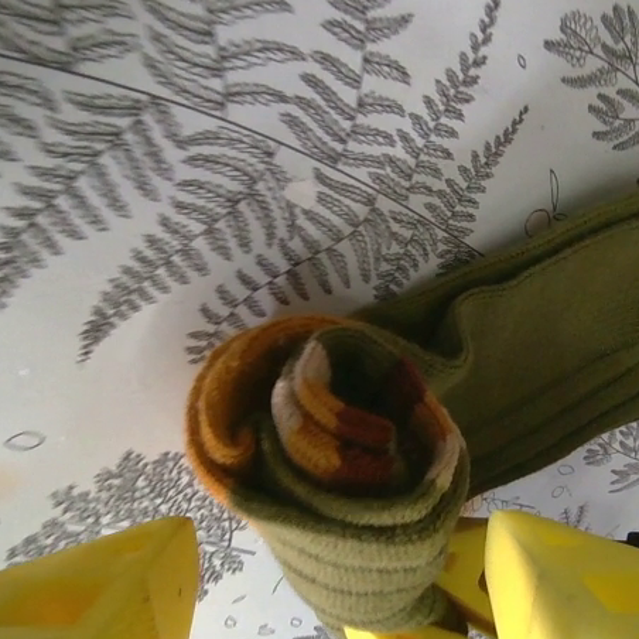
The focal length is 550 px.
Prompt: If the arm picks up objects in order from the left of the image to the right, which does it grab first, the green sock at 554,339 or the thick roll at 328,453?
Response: the thick roll

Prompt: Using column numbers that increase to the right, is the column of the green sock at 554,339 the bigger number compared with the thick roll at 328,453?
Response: yes

